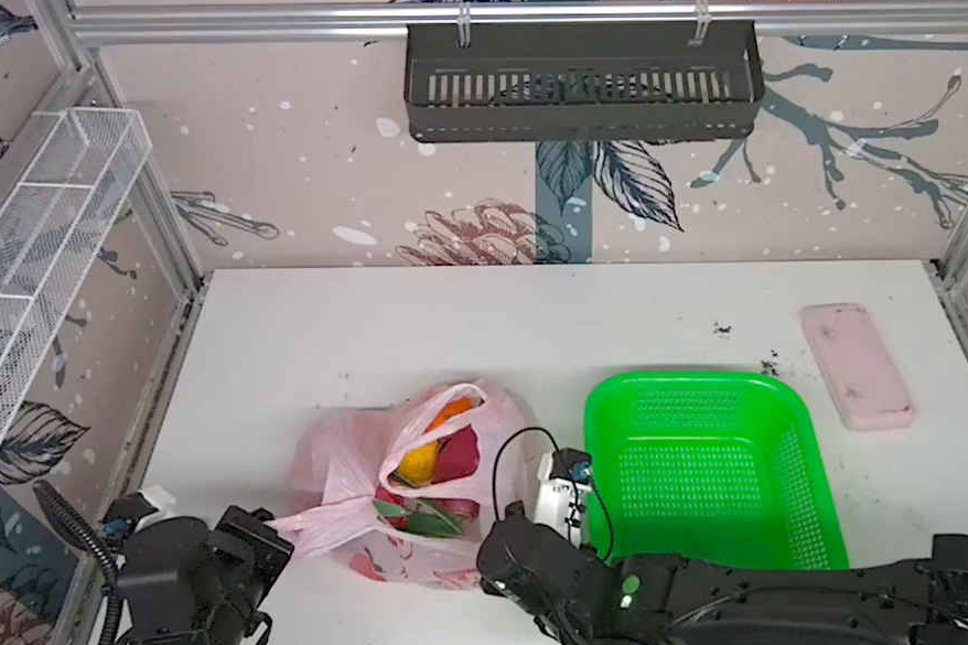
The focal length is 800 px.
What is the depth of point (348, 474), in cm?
80.1
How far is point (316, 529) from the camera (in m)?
0.758
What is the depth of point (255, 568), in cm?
67.3
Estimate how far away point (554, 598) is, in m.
0.612
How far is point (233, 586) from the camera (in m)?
0.641
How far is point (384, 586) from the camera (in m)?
0.882
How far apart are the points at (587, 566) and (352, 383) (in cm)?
58.4
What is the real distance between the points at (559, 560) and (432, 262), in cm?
75.9
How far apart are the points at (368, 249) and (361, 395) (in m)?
0.268
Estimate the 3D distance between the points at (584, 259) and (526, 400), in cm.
31.4
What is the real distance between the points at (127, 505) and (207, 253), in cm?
67.6
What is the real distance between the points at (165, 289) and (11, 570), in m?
0.513
